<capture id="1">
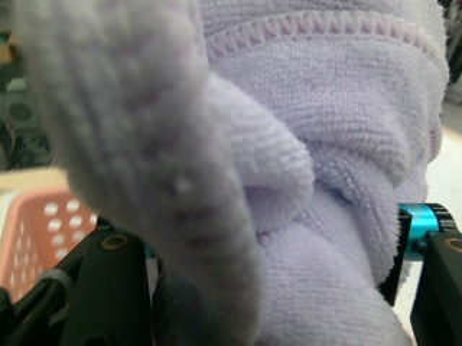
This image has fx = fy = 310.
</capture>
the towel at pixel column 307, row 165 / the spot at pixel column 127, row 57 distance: 3.7cm.
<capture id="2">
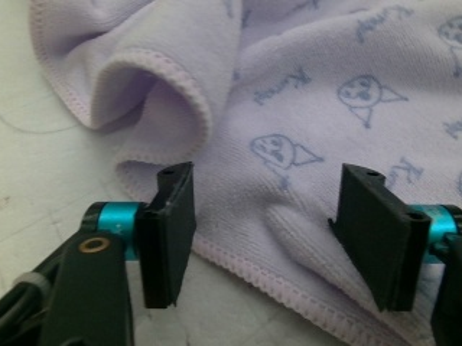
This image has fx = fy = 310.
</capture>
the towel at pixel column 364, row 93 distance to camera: 13.4cm.
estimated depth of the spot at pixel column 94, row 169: 12.1cm.
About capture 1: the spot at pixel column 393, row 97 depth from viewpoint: 6.7cm.
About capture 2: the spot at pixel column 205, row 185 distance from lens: 9.7cm.
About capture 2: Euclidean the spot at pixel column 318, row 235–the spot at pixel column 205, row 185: 3.6cm.
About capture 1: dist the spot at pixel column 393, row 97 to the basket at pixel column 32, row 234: 26.3cm.
